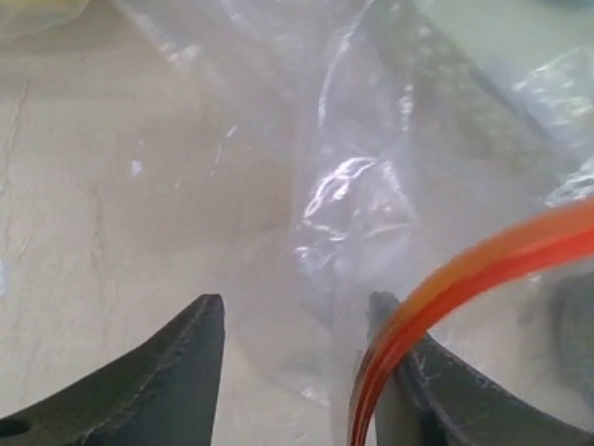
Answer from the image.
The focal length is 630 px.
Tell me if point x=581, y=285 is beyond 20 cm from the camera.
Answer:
Yes.
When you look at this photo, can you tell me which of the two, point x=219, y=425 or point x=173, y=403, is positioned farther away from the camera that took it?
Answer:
point x=219, y=425
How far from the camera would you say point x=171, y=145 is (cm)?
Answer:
32.7
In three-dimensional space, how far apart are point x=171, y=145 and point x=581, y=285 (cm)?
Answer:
29.9
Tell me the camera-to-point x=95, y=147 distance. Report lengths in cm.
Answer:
31.3
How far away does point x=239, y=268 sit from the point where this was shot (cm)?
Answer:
34.4
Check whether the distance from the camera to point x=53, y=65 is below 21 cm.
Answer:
No.
